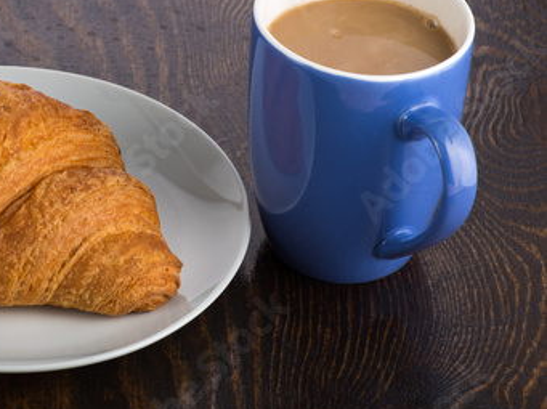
Please tell me the depth of the mug handle as seen from the camera. Measure in centimetres. Don't use digits. Fifty-four centimetres.
Please tell me the depth of the spot at pixel column 451, row 80 as seen from the camera. Measure in centimetres. Don't use digits. Fifty-five centimetres.
Please tell me the depth of the spot at pixel column 267, row 295 as seen from the camera. Measure in centimetres. Don't use digits. Sixty centimetres.
Please tell me the depth of the blue mug as seen from the camera. Measure in centimetres. Don't use digits. Fifty-six centimetres.
Please tell me the depth of the spot at pixel column 544, row 143 as seen from the camera. Measure in centimetres. Don't use digits. Sixty-nine centimetres.
Please tell me the depth of the spot at pixel column 77, row 124 as seen from the camera. Measure in centimetres. Don't use digits. Sixty centimetres.
Taking depth into account, what's the distance between the mug handle @ column 453, row 180 and the blue mug @ column 358, row 132 in centimetres? Don't use digits. Four centimetres.
